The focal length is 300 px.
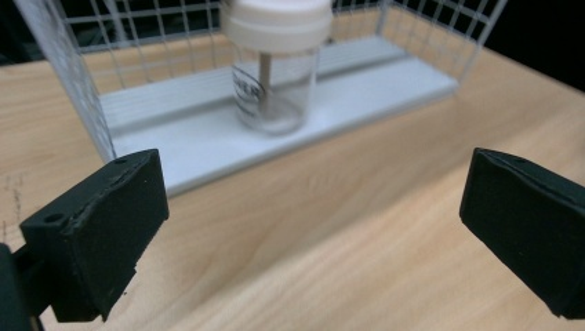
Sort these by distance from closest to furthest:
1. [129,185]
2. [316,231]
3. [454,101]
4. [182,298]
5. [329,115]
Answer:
[129,185], [182,298], [316,231], [329,115], [454,101]

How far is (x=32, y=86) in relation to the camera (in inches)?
12.75

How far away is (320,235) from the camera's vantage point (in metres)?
0.227

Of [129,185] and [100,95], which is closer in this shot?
[129,185]

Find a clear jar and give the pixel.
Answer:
(276, 65)

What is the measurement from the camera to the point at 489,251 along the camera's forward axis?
0.230 meters

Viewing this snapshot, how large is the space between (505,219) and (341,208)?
17.4cm

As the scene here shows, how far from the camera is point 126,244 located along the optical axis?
65mm

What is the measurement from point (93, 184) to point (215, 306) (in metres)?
0.148

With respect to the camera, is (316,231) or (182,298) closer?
(182,298)

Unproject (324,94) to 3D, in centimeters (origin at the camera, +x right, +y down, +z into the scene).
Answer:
(3.6, -7.9, 33.3)

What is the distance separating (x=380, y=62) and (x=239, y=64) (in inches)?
9.21

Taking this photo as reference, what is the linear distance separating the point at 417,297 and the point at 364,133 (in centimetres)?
17.0

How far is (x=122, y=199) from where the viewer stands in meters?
0.064

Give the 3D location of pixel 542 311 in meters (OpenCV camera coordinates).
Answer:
(0.170, 0.099, 0.202)

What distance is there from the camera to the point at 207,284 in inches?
7.65

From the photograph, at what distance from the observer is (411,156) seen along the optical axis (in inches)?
11.70

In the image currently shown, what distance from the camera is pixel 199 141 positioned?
27.0 cm
